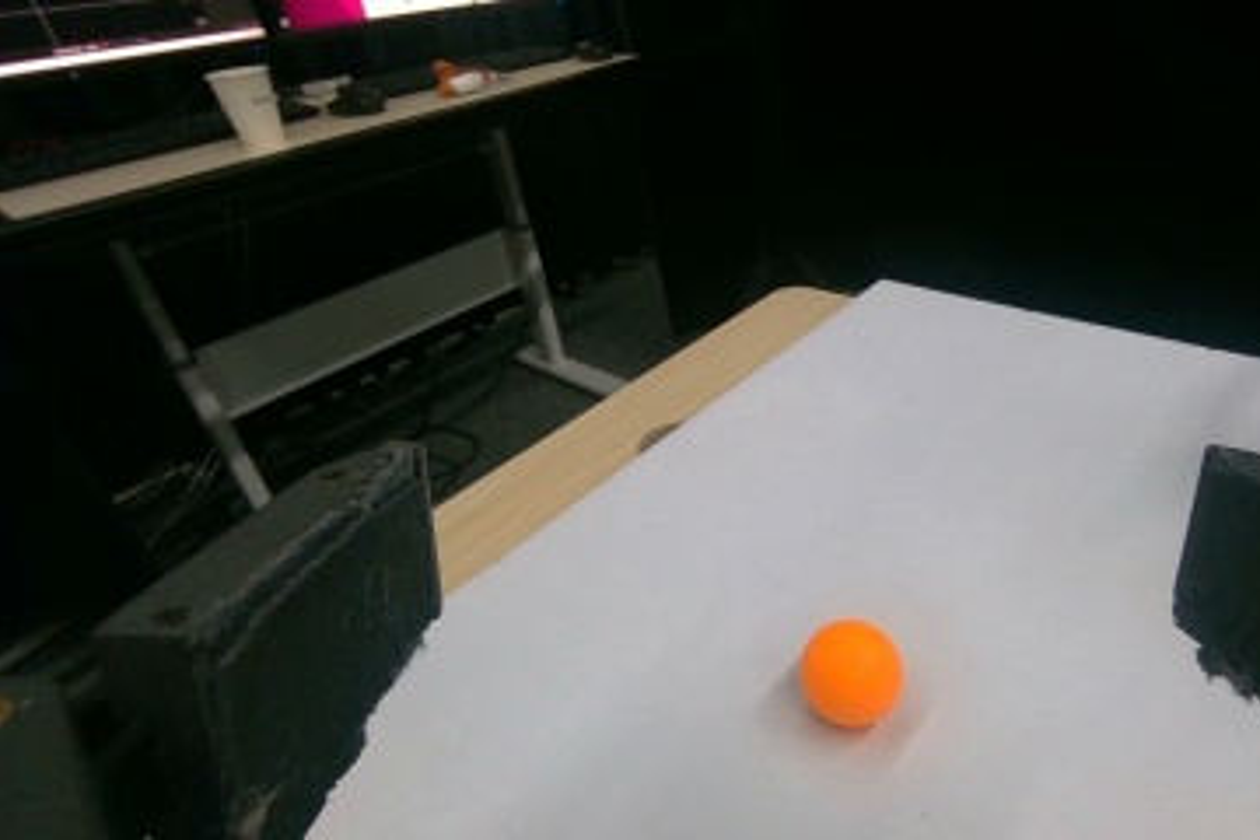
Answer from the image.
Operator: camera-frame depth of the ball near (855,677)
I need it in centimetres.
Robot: 28 cm.
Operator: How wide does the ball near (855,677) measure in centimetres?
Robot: Best guess: 4 cm.
